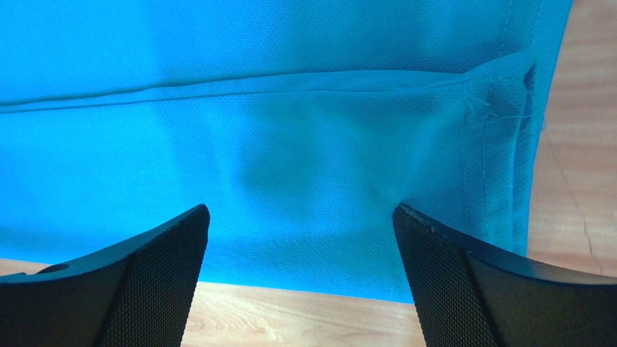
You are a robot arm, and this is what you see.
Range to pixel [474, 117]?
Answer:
approximately 12.3 cm
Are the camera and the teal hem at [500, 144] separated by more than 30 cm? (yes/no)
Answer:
no
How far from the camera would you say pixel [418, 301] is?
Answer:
approximately 12.3 cm
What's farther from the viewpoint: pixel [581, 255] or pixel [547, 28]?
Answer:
pixel [581, 255]
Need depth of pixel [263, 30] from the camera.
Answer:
approximately 13.0 cm
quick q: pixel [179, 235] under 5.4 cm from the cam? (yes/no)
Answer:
no
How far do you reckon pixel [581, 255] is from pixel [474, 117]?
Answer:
approximately 8.5 cm
